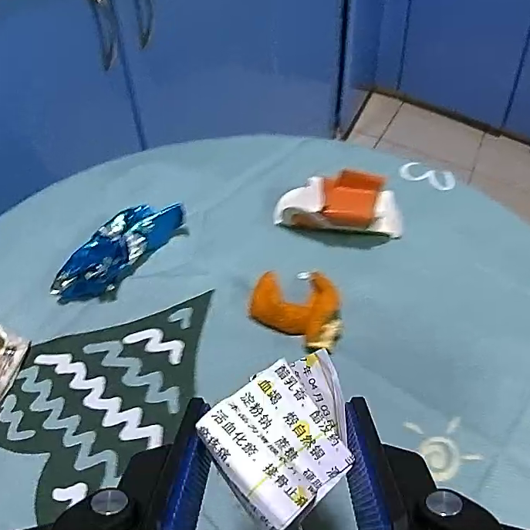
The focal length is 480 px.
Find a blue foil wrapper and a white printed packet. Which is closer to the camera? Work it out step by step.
Blue foil wrapper: pixel (139, 229), depth ≈ 29.3 cm
White printed packet: pixel (276, 445), depth ≈ 10.3 cm
Depths: 10.3 < 29.3
Closer: white printed packet
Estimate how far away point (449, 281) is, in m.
0.288
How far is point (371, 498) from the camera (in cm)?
8.2
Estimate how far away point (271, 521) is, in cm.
9.4
